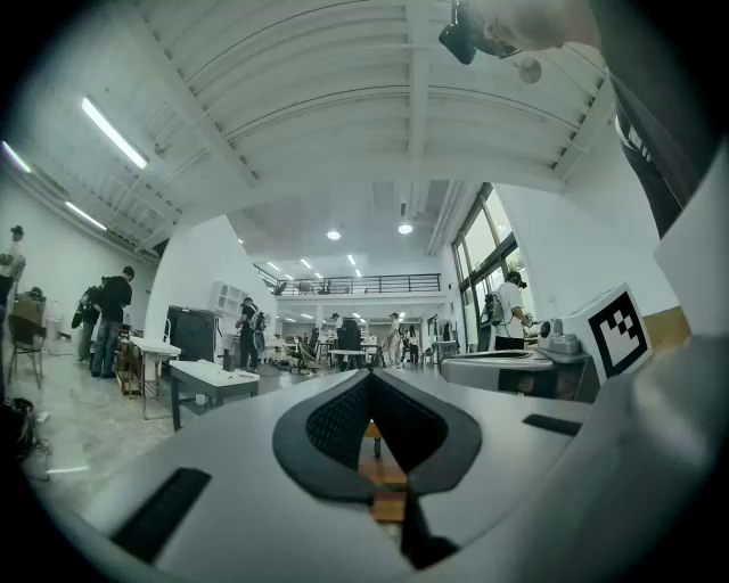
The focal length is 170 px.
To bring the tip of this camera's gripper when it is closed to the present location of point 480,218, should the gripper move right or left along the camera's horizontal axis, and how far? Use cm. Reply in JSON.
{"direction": "right", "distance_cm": 304.2}

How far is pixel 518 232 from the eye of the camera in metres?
2.189

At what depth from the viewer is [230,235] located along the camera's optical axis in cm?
349.4

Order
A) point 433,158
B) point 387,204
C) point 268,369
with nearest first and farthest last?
1. point 433,158
2. point 268,369
3. point 387,204

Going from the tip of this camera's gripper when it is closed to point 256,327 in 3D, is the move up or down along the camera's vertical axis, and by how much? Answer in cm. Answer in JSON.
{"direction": "down", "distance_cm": 71.0}

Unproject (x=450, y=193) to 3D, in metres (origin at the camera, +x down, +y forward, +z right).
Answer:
(-2.626, 4.088, 2.300)

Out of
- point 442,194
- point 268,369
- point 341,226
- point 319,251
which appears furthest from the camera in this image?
point 319,251

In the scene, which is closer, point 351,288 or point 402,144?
point 402,144

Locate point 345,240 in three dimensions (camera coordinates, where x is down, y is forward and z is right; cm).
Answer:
(-207.4, 729.0, -92.3)

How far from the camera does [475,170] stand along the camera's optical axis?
4.305 feet

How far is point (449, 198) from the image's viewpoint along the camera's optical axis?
427.8cm

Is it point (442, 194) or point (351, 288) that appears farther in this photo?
point (351, 288)

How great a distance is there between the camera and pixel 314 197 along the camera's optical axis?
5.370m

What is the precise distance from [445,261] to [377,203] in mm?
3224

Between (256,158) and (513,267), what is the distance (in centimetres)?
445.6

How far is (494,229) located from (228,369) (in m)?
5.019

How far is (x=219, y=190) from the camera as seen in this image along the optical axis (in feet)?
5.333

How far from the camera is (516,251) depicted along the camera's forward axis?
8.768ft

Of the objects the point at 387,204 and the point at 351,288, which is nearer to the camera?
the point at 387,204

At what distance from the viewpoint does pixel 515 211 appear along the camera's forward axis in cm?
218.5

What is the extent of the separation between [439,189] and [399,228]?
78.57 inches

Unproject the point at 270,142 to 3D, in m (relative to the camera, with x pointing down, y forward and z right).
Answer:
(-1.418, 1.236, -0.937)

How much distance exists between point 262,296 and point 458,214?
6.555 metres

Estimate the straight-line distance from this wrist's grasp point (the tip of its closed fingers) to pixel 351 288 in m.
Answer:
6.989

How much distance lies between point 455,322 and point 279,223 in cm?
770.9

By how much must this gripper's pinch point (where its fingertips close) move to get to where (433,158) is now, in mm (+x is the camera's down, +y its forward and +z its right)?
(-1271, 1214, 616)

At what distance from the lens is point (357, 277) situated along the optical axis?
7.296 meters
